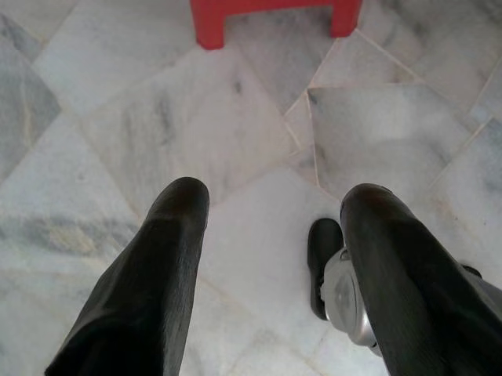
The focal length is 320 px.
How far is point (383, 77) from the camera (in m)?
0.652
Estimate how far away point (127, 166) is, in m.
0.660
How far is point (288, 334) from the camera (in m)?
0.618
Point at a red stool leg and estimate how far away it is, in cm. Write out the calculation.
Pixel: (340, 27)
Endpoints: (332, 17), (357, 19)
Span in the image = sqrt((357 - 332)^2 + (19 - 17)^2) = 25 px
True span ≈ 5.1 cm
Depth = focal length * true span / span in the image = 320 * 5.1 / 25 = 65.3 cm
